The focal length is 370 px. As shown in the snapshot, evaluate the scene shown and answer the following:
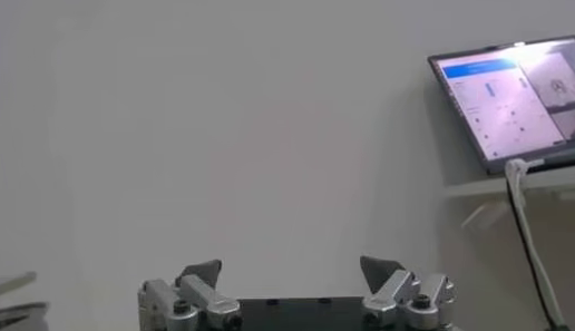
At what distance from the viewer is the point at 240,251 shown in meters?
0.62

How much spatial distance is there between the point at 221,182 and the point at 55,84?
31.6 cm

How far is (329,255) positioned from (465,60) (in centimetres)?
44.2

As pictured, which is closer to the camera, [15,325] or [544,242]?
[15,325]

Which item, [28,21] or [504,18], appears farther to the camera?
[504,18]

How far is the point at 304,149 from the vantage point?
65.7 cm

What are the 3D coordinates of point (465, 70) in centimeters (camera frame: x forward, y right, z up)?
(69.0, 32.8, 17.4)

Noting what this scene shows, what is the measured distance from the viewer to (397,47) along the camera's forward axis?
71.4 centimetres

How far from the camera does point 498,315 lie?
0.68m

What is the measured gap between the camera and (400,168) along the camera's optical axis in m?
0.68

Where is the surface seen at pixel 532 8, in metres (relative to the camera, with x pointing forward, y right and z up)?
(0.784, 0.508, 0.325)

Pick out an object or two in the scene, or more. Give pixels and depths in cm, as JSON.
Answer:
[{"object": "laptop", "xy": [530, 98], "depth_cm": 68.1}]

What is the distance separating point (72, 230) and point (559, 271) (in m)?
0.85

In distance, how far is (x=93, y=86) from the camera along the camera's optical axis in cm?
61.2

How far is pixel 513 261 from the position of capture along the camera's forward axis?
70.1cm

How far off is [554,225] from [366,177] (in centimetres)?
33.5

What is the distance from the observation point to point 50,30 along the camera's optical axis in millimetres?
613

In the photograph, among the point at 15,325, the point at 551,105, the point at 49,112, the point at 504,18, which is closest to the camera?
the point at 15,325
